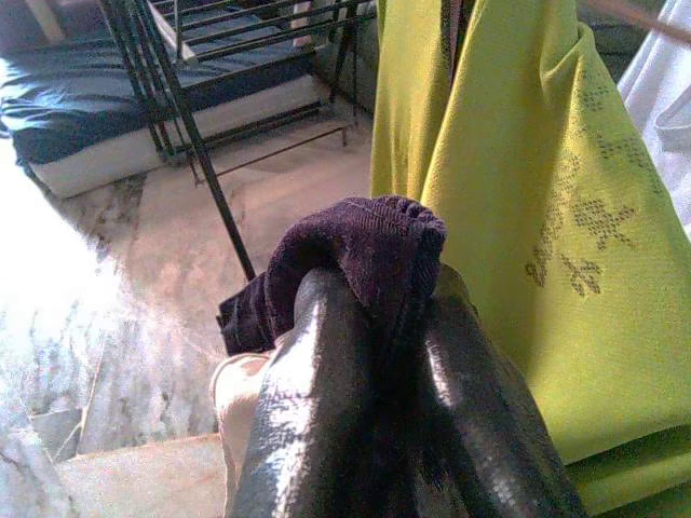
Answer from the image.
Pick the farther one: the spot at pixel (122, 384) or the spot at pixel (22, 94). The spot at pixel (22, 94).
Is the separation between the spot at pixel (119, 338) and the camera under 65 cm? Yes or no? No.
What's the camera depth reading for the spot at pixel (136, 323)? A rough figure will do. Around 94 cm.
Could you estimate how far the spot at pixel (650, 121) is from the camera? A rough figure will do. Around 57 cm.
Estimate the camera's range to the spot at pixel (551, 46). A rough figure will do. Around 15 cm.
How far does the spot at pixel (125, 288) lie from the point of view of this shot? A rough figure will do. Around 100 cm.
